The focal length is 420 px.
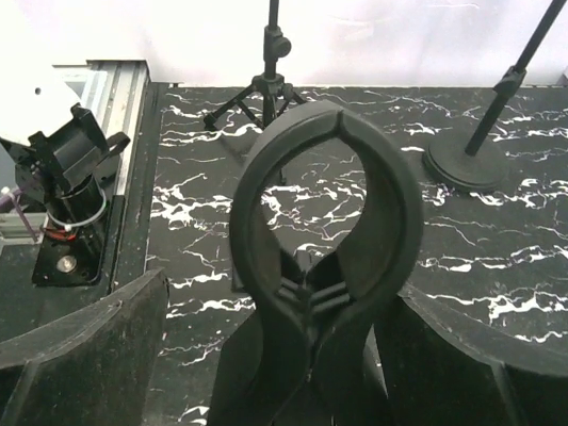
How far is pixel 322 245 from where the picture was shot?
1.621 ft

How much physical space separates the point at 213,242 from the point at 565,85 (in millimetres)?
724

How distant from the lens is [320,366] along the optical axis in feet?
0.352

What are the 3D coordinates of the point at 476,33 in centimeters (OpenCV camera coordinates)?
(31.7, -29.5, 69.8)

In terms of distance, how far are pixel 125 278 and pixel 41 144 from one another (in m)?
0.166

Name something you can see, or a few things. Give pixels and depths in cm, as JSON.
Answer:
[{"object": "tripod stand", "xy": [274, 71], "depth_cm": 50.9}, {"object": "round-based stand", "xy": [469, 162], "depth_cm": 57.6}]

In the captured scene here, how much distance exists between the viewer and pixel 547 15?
0.441m

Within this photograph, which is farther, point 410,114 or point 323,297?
point 410,114

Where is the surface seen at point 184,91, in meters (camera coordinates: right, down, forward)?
(-0.156, -0.191, 0.655)

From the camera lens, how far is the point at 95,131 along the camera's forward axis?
40.6 centimetres

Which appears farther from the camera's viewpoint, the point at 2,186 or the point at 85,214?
the point at 2,186

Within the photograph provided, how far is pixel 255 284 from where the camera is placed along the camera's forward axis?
0.096m

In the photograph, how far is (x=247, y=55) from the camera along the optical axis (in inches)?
27.23

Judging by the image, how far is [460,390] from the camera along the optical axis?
0.079m

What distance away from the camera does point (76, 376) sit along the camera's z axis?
80mm

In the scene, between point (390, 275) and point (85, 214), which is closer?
point (390, 275)

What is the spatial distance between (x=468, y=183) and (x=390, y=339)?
19.26 inches

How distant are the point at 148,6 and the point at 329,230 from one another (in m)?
0.428
